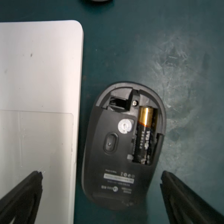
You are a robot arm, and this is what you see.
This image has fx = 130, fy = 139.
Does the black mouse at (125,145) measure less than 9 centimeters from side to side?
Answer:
yes
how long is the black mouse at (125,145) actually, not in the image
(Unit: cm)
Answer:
I'd put the black mouse at (125,145) at 9.2 centimeters.
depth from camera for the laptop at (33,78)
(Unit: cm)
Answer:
Its depth is about 12.4 centimeters.
